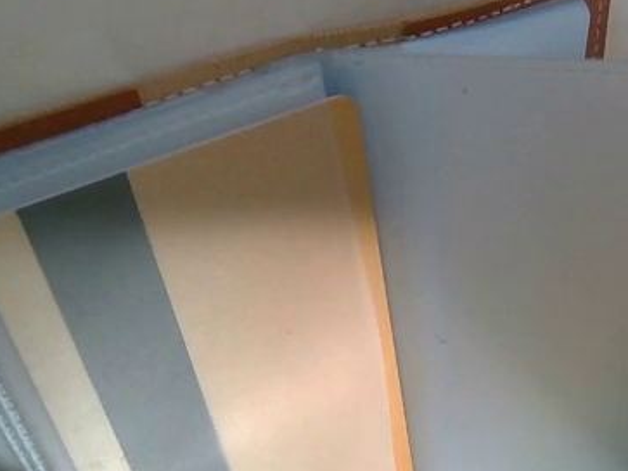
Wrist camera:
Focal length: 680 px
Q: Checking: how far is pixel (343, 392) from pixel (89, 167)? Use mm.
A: Somewhere around 58 mm.
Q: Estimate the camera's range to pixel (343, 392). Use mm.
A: 119 mm.
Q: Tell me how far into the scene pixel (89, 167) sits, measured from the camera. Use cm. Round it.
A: It's roughly 9 cm from the lens.
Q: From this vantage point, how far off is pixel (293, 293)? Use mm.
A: Roughly 108 mm.
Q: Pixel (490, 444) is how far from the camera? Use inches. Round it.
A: Somewhere near 5 in.
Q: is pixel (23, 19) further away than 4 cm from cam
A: yes
